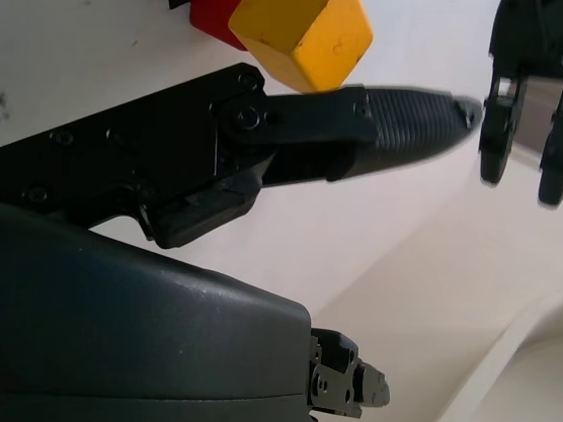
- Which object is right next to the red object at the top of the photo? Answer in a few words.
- A cube-shaped block
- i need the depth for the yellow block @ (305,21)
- Approx. 173 mm.
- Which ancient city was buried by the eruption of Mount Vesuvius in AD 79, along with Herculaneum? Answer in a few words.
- Pompeii
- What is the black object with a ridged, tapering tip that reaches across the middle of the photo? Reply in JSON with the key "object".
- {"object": "robot gripper finger"}
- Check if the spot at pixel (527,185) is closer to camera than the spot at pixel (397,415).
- No.
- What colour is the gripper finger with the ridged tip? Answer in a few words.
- Black
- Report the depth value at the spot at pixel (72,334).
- Approx. 54 mm.
